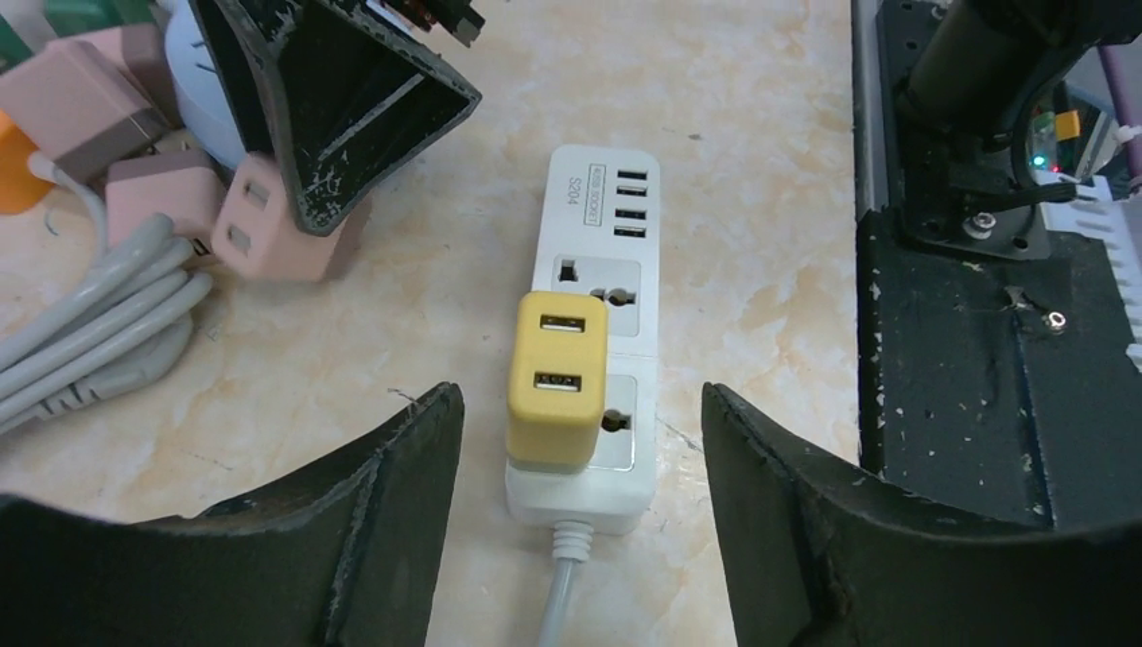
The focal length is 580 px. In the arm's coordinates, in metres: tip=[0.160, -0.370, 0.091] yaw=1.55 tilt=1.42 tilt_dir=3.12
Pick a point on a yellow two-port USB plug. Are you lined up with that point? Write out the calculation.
Yellow two-port USB plug: pixel (552, 376)
Going straight down, the gripper lands at: (580, 401)
Gap right in the picture: about -0.007 m
Gap up in the picture: about 0.007 m
Picture right, in the arm's axes = (cos(yaw), sin(yaw)) = (cos(1.55), sin(1.55)) = (0.021, 1.000)
Picture up, in the arm's axes = (-sin(yaw), cos(yaw)) = (-1.000, 0.021)
Move = gap right * picture right + gap up * picture up = -0.007 * (0.021, 1.000) + 0.007 * (-1.000, 0.021) = (-0.007, -0.007) m
Target = tip + move = (0.160, -0.370) + (-0.007, -0.007) = (0.153, -0.377) m
Distance to move = sqrt((-0.007)^2 + (-0.007)^2) = 0.010 m
Lined up (within 0.02 m)? 0.010 < 0.02, so yes
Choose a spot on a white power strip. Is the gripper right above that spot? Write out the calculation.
White power strip: pixel (599, 229)
Going straight down, the gripper lands at: (580, 401)
Gap right in the picture: about 0.009 m
Gap up in the picture: about 0.093 m
Picture right, in the arm's axes = (cos(yaw), sin(yaw)) = (cos(1.55), sin(1.55)) = (0.021, 1.000)
Picture up, in the arm's axes = (-sin(yaw), cos(yaw)) = (-1.000, 0.021)
Move = gap right * picture right + gap up * picture up = 0.009 * (0.021, 1.000) + 0.093 * (-1.000, 0.021) = (-0.093, 0.011) m
Target = tip + move = (0.160, -0.370) + (-0.093, 0.011) = (0.067, -0.359) m
Distance to move = sqrt((-0.093)^2 + 0.011^2) = 0.094 m
Lined up (within 0.02 m)? 0.094 >= 0.02, so no
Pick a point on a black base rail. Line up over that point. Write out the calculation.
Black base rail: pixel (983, 364)
Going straight down, the gripper lands at: (580, 401)
Gap right in the picture: about 0.175 m
Gap up in the picture: about 0.054 m
Picture right, in the arm's axes = (cos(yaw), sin(yaw)) = (cos(1.55), sin(1.55)) = (0.021, 1.000)
Picture up, in the arm's axes = (-sin(yaw), cos(yaw)) = (-1.000, 0.021)
Move = gap right * picture right + gap up * picture up = 0.175 * (0.021, 1.000) + 0.054 * (-1.000, 0.021) = (-0.050, 0.176) m
Target = tip + move = (0.160, -0.370) + (-0.050, 0.176) = (0.110, -0.194) m
Distance to move = sqrt((-0.050)^2 + 0.176^2) = 0.183 m
Lined up before moving (within 0.02 m)? 0.183 >= 0.02, so no
